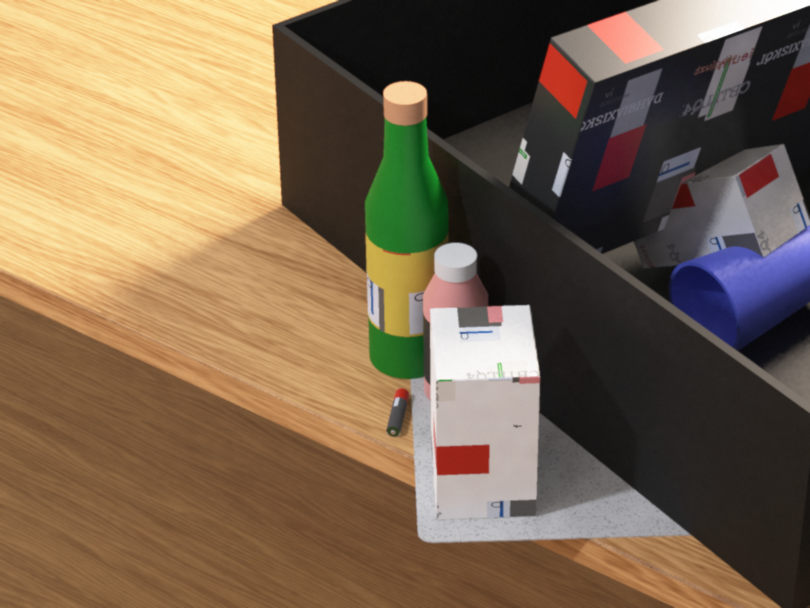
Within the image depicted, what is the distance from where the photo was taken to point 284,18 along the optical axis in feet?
7.141

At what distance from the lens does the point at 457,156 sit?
1.678 m

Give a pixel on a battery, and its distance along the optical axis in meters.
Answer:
[397, 412], 1.701 meters

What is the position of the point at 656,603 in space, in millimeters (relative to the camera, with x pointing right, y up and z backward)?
(286, -341, -2673)

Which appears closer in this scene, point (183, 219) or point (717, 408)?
point (717, 408)

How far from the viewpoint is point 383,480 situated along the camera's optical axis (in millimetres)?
2849

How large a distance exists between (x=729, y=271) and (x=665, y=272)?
13.1 cm

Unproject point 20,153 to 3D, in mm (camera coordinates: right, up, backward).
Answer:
(-327, 128, -1999)

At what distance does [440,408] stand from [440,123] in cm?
48.2

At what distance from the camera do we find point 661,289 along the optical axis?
1.827 meters

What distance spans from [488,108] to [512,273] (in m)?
0.374

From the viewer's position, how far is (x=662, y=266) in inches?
71.52

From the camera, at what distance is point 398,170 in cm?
165.2

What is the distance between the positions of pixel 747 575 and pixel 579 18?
0.635 metres

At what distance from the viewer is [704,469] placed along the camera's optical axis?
1.563 m

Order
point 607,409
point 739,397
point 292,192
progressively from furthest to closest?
point 292,192 → point 607,409 → point 739,397

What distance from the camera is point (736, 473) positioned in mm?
1534

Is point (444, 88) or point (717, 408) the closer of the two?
point (717, 408)
